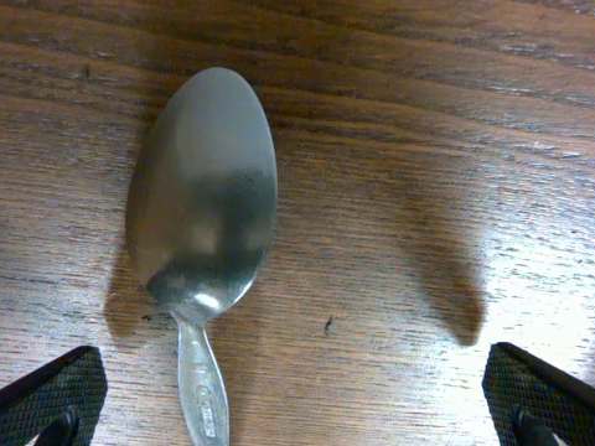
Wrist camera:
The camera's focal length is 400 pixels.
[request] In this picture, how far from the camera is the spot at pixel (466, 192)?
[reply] About 8.1 cm.
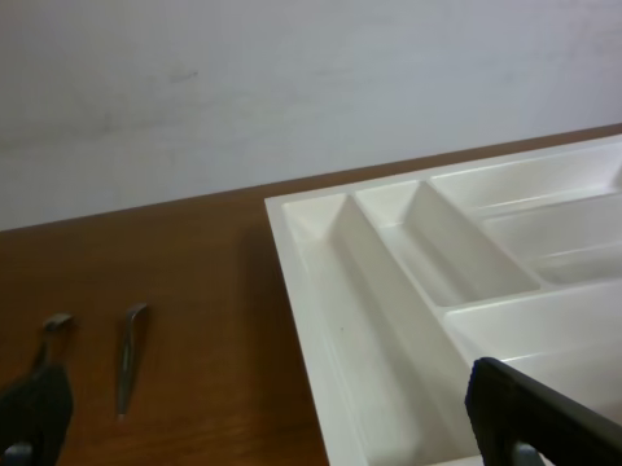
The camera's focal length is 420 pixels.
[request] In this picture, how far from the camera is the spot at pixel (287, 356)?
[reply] About 32.2 cm.
